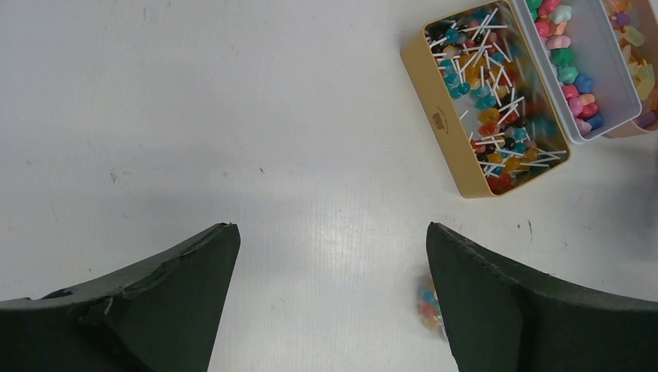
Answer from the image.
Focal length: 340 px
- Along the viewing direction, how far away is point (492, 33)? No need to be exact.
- Approximately 15 in.
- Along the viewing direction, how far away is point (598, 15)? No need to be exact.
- Approximately 15 in.
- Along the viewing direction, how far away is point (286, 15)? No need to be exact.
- Approximately 14 in.
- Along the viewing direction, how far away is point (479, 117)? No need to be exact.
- Approximately 15 in.
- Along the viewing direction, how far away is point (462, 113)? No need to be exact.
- Approximately 15 in.
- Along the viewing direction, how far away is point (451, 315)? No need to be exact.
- Approximately 5 in.
